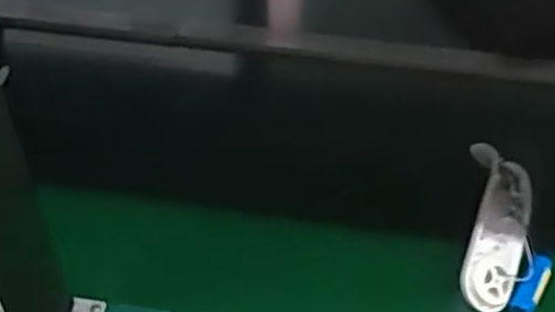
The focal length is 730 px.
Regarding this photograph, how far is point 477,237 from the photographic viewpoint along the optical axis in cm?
64.1

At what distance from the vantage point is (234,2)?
133.5 cm

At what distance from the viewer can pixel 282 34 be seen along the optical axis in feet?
3.050

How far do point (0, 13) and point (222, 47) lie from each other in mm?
317

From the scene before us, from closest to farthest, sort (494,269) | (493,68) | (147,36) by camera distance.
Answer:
1. (494,269)
2. (493,68)
3. (147,36)

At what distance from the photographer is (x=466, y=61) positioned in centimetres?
87.8

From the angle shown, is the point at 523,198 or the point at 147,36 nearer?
the point at 523,198

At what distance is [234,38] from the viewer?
3.109ft

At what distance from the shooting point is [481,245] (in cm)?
64.0

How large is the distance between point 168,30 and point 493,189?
0.478 metres

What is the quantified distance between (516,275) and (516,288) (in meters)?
0.011

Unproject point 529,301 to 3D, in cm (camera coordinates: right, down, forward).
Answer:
(21.7, 12.5, 62.4)

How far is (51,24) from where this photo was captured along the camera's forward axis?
100.1 centimetres

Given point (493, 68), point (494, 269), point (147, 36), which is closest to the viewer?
point (494, 269)

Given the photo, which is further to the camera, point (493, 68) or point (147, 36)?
point (147, 36)

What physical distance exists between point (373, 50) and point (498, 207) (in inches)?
11.57

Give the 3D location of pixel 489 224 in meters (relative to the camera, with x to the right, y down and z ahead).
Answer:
(0.192, 0.062, 0.658)

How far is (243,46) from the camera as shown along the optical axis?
0.941 meters

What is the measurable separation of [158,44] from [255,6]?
40.0 cm

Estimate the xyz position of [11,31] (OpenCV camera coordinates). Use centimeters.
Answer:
(-37.0, -17.3, 102.2)

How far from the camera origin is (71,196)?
73.3cm

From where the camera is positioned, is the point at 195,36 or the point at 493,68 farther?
the point at 195,36

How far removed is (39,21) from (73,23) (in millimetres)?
49
